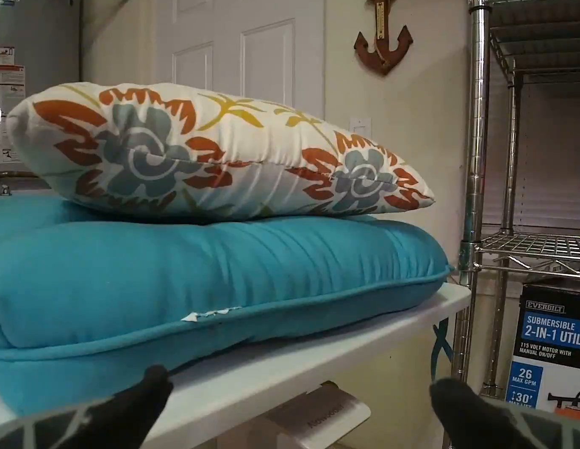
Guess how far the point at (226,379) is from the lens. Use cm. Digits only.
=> 23.4
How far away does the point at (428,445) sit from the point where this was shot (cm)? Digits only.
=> 116.7
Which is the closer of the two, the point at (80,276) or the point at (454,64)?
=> point at (80,276)
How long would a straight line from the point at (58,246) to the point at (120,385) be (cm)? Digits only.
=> 7.2
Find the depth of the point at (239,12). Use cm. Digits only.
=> 148.1
